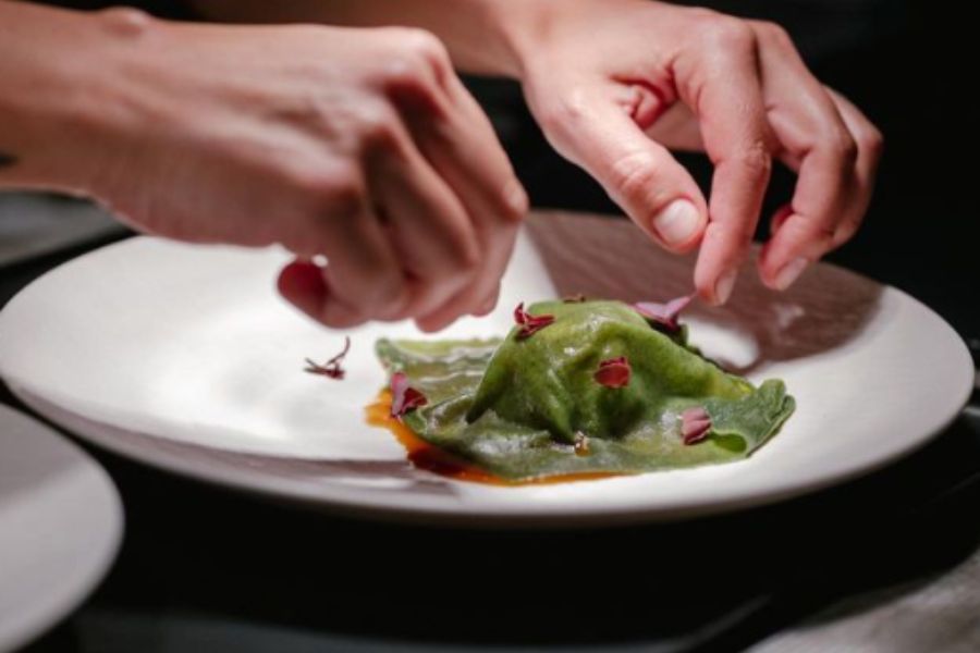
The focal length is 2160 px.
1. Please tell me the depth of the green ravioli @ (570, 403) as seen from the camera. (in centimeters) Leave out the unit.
59.9
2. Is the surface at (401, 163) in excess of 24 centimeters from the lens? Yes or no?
yes
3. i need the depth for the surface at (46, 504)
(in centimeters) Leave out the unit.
46.9
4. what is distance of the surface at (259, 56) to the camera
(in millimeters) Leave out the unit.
504
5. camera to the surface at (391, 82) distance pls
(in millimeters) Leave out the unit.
500
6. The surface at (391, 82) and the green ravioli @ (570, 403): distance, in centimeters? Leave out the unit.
13.4
